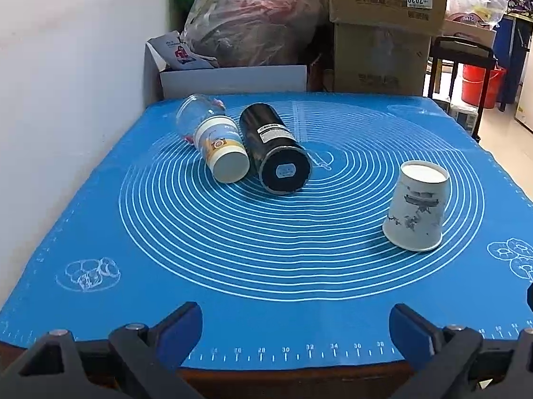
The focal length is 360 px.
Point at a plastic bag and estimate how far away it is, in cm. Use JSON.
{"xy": [255, 21], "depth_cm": 76.7}
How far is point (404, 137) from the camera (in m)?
0.609
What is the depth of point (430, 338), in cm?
10.0
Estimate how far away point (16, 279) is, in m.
0.336
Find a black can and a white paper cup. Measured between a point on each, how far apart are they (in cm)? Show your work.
Black can: pixel (281, 162), depth: about 43.1 cm
White paper cup: pixel (421, 194), depth: about 33.8 cm
Difference across the image: about 15.0 cm
Depth difference = 43.1 - 33.8 = 9.3 cm
Straight-line distance = sqrt(difference across the image^2 + depth difference^2) = sqrt(15.0^2 + 9.3^2) = 17.6 cm
